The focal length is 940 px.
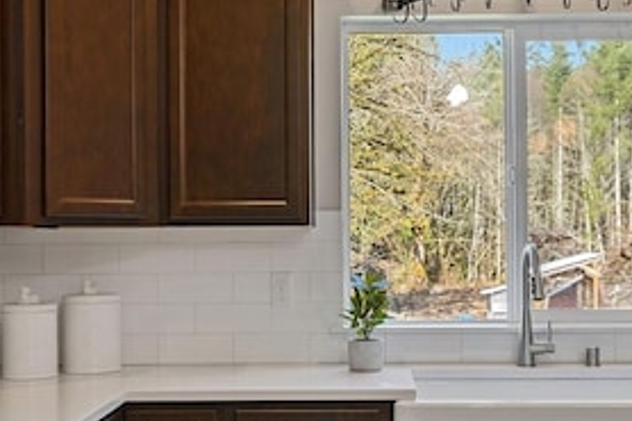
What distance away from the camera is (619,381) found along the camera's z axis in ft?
10.2

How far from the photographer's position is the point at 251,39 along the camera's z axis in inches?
117

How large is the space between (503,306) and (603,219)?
0.47 m

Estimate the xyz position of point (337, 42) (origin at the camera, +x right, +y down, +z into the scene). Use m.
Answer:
(0.08, -0.59, 3.32)

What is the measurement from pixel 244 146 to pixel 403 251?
758 millimetres

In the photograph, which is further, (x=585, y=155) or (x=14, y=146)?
(x=585, y=155)

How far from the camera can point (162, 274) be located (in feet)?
10.8

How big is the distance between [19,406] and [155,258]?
0.92m

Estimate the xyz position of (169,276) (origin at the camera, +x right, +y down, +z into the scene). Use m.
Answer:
(-0.51, 0.23, 3.29)

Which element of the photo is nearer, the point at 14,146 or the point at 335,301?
the point at 14,146

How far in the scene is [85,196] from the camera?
2.81 meters

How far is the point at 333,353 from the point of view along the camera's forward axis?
3.27 meters

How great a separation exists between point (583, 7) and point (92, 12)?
167 centimetres

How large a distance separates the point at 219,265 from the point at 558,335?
121cm

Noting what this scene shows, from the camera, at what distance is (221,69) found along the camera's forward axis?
2969mm

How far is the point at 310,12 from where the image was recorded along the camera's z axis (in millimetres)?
2965

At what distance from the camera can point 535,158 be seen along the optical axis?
335 cm

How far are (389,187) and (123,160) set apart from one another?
99 centimetres

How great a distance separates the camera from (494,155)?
11.0 feet

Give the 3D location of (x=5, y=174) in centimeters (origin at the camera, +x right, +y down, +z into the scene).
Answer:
(-87, -10, 269)

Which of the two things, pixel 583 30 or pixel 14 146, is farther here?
pixel 583 30
